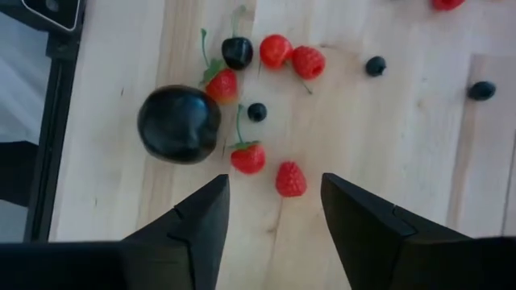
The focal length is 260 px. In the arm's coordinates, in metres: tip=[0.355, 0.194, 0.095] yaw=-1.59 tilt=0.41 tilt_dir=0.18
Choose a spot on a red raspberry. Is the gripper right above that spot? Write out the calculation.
Red raspberry: at (291, 179)
Going straight down, the gripper lands at: (280, 173)
Gap right in the image ≈ 0.008 m
Gap up in the image ≈ -0.004 m
Image right, in the arm's axes = (cos(yaw), sin(yaw)) = (cos(-1.59), sin(-1.59)) = (-0.019, -1.000)
Image up, in the arm's axes = (-sin(yaw), cos(yaw)) = (1.000, -0.019)
Move = gap right × image right + gap up × image up = 0.008 × (-0.019, -1.000) + (-0.004) × (1.000, -0.019) = (-0.004, -0.008) m
New position = tip + move = (0.355, 0.194) + (-0.004, -0.008) = (0.351, 0.186) m
Distance to move = √((-0.004)² + (-0.008)²) = 0.009 m
Lined up (within 0.02 m)? 0.009 < 0.02, so yes
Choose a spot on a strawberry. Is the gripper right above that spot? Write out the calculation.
Strawberry: at (247, 158)
Going straight down, the gripper lands at: (280, 173)
Gap right in the image ≈ -0.024 m
Gap up in the image ≈ 0.012 m
Image right, in the arm's axes = (cos(yaw), sin(yaw)) = (cos(-1.59), sin(-1.59)) = (-0.019, -1.000)
Image up, in the arm's axes = (-sin(yaw), cos(yaw)) = (1.000, -0.019)
Move = gap right × image right + gap up × image up = -0.024 × (-0.019, -1.000) + 0.012 × (1.000, -0.019) = (0.012, 0.024) m
New position = tip + move = (0.355, 0.194) + (0.012, 0.024) = (0.367, 0.218) m
Distance to move = √(0.012² + 0.024²) = 0.027 m
Lined up (within 0.02 m)? 0.027 ≥ 0.02, so no
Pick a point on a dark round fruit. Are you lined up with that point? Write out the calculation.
Dark round fruit: at (179, 125)
Going straight down, the gripper lands at: (280, 173)
Gap right in the image ≈ -0.065 m
Gap up in the image ≈ 0.033 m
Image right, in the arm's axes = (cos(yaw), sin(yaw)) = (cos(-1.59), sin(-1.59)) = (-0.019, -1.000)
Image up, in the arm's axes = (-sin(yaw), cos(yaw)) = (1.000, -0.019)
Move = gap right × image right + gap up × image up = -0.065 × (-0.019, -1.000) + 0.033 × (1.000, -0.019) = (0.034, 0.064) m
New position = tip + move = (0.355, 0.194) + (0.034, 0.064) = (0.389, 0.258) m
Distance to move = √(0.034² + 0.064²) = 0.072 m
Lined up (within 0.02 m)? 0.072 ≥ 0.02, so no
